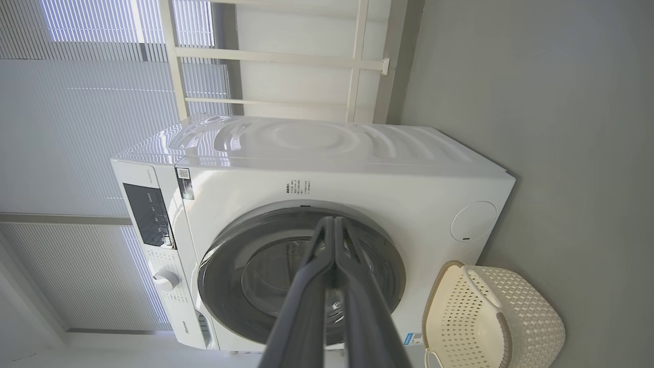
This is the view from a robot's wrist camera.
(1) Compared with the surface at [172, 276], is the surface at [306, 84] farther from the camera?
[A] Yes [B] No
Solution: A
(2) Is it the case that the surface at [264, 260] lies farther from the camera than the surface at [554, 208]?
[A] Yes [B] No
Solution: A
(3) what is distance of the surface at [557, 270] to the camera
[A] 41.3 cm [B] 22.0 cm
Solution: A
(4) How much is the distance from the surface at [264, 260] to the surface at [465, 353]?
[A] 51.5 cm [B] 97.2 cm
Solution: A
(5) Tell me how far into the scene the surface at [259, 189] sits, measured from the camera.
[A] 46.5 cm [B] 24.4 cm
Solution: A
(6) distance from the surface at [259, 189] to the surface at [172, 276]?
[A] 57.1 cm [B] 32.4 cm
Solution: B
